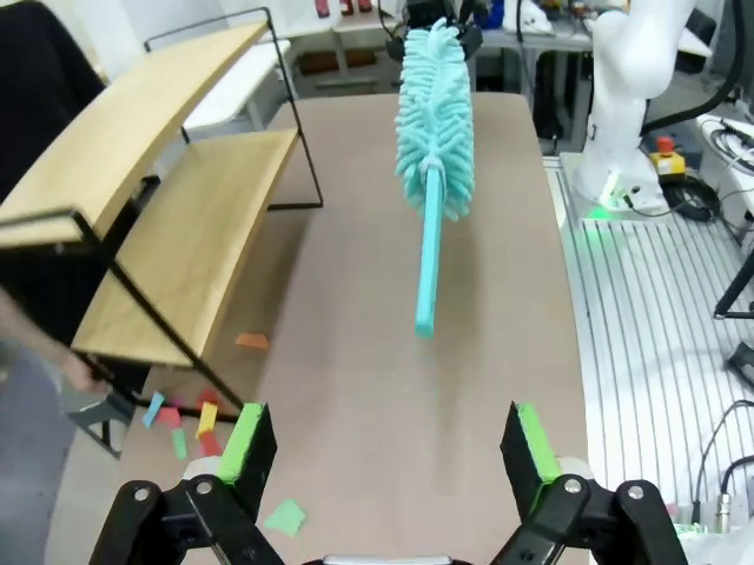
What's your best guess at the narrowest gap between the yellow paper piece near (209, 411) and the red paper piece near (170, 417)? About 31 mm
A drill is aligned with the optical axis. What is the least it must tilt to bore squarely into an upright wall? About 51 degrees
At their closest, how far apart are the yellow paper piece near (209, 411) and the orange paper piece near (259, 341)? About 98 mm
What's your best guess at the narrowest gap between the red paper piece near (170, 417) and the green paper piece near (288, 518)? About 181 mm
